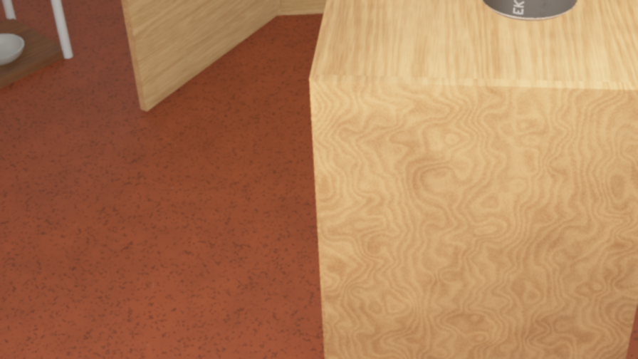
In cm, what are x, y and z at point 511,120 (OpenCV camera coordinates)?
(15.4, -4.8, 81.2)

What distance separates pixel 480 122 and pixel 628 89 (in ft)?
0.381

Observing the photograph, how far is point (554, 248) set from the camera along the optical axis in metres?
0.890

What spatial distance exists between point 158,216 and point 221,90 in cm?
35.7

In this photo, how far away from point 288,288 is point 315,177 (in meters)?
0.564

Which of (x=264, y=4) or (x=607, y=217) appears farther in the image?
(x=264, y=4)

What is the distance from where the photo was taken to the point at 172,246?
1500 mm

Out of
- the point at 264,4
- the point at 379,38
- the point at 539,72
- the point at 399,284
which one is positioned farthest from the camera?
the point at 264,4

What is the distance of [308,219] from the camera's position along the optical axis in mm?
1537

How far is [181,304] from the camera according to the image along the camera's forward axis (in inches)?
55.23

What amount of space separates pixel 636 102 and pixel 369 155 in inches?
8.55

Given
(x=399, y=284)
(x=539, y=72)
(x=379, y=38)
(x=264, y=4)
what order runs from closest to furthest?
(x=539, y=72) → (x=379, y=38) → (x=399, y=284) → (x=264, y=4)

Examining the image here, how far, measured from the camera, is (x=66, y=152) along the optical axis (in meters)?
1.699

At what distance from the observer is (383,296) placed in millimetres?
950

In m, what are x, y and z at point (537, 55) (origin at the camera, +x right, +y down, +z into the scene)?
(0.179, -0.101, 0.829)

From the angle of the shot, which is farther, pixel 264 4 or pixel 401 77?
pixel 264 4

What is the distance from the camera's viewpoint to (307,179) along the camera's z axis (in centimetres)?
161.4

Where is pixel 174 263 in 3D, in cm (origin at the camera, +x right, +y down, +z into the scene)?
(-20.9, 12.1, 147.0)

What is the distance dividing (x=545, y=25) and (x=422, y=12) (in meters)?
0.107

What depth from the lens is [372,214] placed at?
2.919 ft

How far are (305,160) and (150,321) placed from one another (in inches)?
16.14

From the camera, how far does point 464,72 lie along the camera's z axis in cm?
81.3

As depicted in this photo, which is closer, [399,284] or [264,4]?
[399,284]
